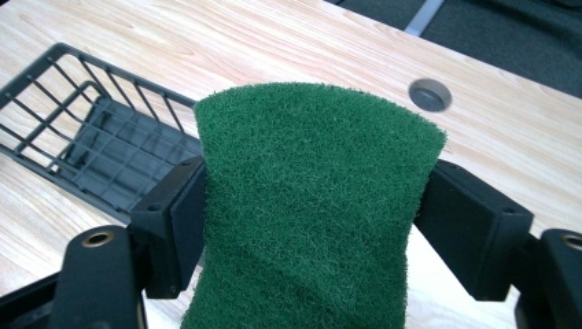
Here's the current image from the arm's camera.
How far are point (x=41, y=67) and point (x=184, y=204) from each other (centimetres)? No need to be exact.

24 cm

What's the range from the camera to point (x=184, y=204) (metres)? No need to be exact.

0.07 m

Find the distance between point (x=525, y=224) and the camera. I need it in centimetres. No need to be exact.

6 cm

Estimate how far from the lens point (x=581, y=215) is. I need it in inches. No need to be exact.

11 in

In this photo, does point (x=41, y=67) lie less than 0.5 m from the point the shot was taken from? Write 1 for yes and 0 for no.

1

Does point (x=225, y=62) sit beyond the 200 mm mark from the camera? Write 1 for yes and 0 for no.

1

